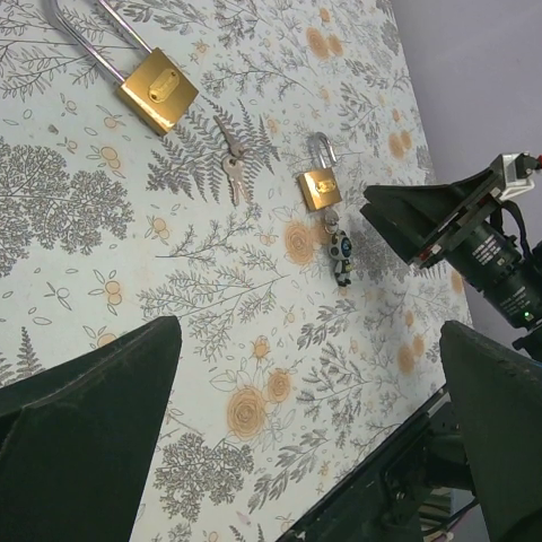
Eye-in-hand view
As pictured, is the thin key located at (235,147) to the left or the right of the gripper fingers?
left
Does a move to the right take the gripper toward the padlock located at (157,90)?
no
